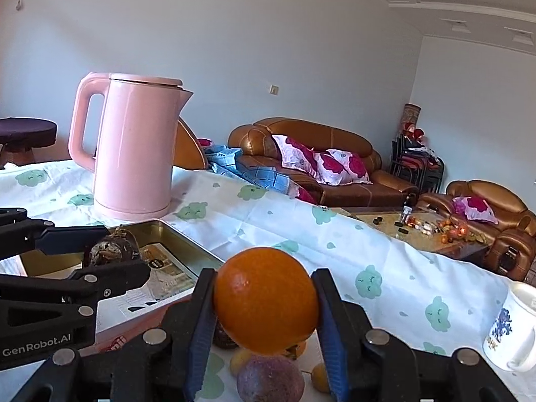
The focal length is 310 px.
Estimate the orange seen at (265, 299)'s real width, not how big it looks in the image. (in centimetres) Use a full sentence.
A grasp on the orange seen at (265, 299) requires a jaw opening of about 3.4cm.
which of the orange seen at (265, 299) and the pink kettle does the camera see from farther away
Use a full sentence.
Checking the orange seen at (265, 299) against the pink kettle, the farther from the camera turns out to be the pink kettle.
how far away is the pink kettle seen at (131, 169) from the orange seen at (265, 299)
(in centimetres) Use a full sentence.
A string stretched from the orange seen at (265, 299) to the pink kettle seen at (131, 169) would measure 41.5cm.
